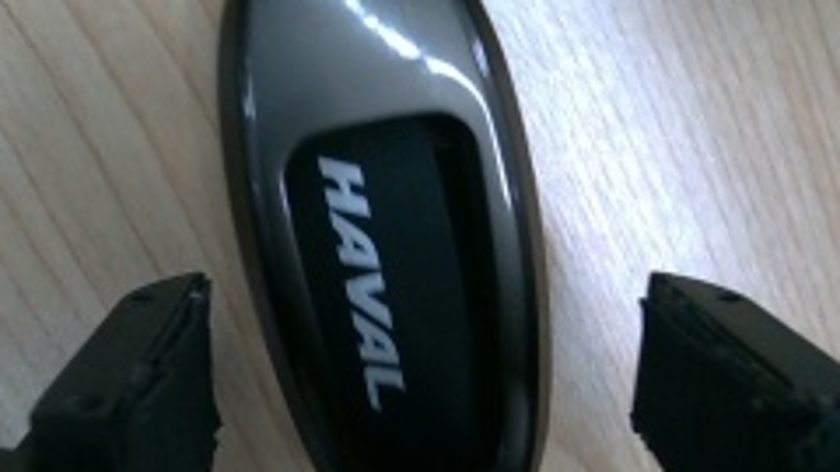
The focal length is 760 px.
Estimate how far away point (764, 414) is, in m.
0.072
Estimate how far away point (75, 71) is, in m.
0.113
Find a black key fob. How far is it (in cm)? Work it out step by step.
Pixel: (379, 162)
Edges: (250, 272), (538, 210)
Apparent span = sqrt((538 - 250)^2 + (272 - 210)^2) = 295 px
Actual span ≈ 4.2 cm
Depth = focal length * actual span / apparent span = 760 * 4.2 / 295 = 10.8 cm
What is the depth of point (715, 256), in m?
0.124
